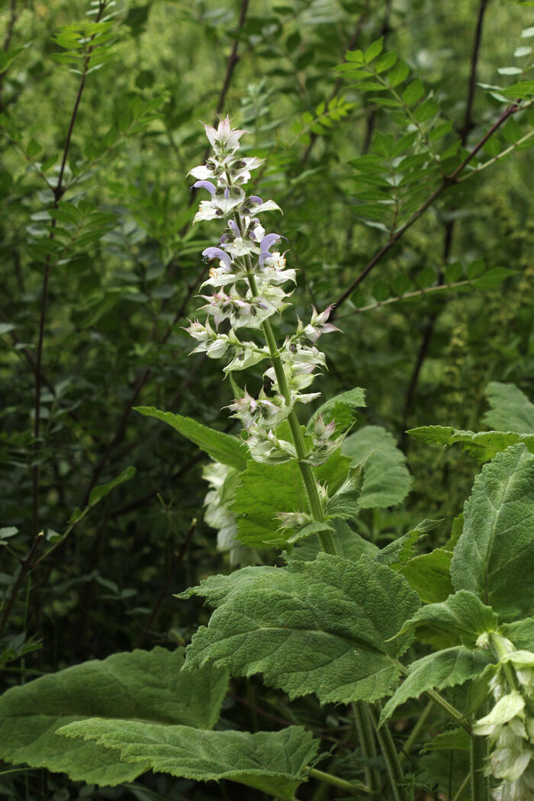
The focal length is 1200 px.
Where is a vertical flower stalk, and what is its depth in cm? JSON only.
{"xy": [255, 309], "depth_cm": 75.7}
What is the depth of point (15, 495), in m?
1.236
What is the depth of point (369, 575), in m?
0.755
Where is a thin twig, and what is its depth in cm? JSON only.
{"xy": [426, 204], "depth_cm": 109.3}
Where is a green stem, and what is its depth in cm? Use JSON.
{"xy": [292, 416], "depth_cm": 77.5}
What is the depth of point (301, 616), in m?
0.743
